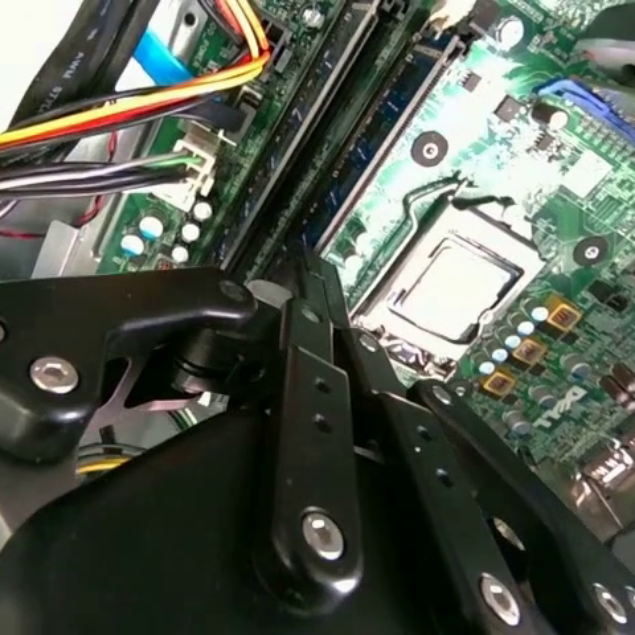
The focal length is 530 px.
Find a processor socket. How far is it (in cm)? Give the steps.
Location: (458, 271)
Edge pixels: (400, 337), (501, 222)
Size in the image = sqrt((501 - 400)**2 + (337 - 222)**2) = 153 px
Actual size ~ 5.5 cm
Distance from the camera = focal length * actual size / size in the image = 530 * 5.5 / 153 = 19.1 cm
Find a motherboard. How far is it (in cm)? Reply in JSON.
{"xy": [470, 155], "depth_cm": 17.1}
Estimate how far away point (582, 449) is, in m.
0.244
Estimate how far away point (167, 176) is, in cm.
14.2
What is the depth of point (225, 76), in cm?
12.5
